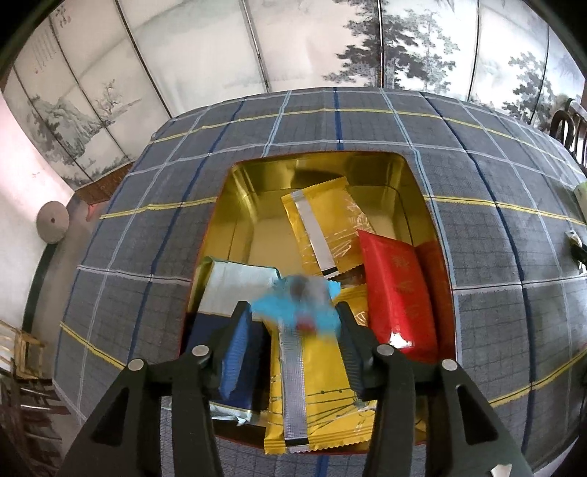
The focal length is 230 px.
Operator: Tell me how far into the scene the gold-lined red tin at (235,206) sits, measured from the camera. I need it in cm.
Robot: Roughly 22.7 cm
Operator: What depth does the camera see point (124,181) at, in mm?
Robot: Roughly 364 mm
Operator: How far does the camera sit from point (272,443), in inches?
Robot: Roughly 3.6 in
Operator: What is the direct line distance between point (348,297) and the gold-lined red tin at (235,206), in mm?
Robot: Roughly 149 mm
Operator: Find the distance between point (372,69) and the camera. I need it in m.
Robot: Roughly 0.657 m
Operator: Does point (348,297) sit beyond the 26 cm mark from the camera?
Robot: No
